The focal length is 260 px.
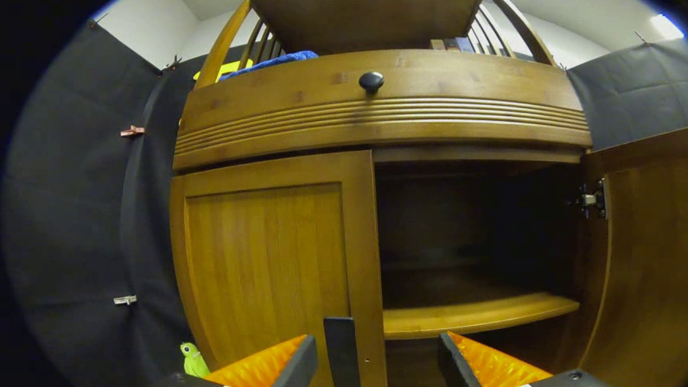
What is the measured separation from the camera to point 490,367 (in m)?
0.075

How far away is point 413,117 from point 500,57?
0.579ft

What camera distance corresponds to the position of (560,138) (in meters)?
0.214

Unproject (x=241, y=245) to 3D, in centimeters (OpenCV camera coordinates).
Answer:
(-12.3, 6.5, 27.7)

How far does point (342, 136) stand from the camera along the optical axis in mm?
267

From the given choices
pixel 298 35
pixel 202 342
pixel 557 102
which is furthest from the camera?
pixel 298 35

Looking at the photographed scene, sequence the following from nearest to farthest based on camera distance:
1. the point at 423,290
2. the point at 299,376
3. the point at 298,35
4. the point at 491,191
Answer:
1. the point at 299,376
2. the point at 423,290
3. the point at 491,191
4. the point at 298,35

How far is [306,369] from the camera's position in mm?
111

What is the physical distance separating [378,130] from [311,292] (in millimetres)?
211

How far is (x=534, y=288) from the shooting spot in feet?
0.969

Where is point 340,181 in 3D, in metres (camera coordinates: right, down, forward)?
(-0.004, -0.014, 0.263)

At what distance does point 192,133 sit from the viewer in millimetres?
311

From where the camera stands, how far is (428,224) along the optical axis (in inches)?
24.34

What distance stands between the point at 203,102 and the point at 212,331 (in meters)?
0.373

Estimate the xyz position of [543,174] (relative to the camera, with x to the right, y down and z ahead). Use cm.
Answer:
(31.7, -4.5, 31.8)

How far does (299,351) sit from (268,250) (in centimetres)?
16.7

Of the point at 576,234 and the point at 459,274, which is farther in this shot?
the point at 459,274

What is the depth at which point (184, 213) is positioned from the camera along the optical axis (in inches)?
11.53

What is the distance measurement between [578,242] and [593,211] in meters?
0.058

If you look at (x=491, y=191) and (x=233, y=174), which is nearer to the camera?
(x=233, y=174)

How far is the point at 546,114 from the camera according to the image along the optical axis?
0.730 ft

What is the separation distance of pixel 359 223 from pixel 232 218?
15.2 centimetres

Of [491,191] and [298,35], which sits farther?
[298,35]
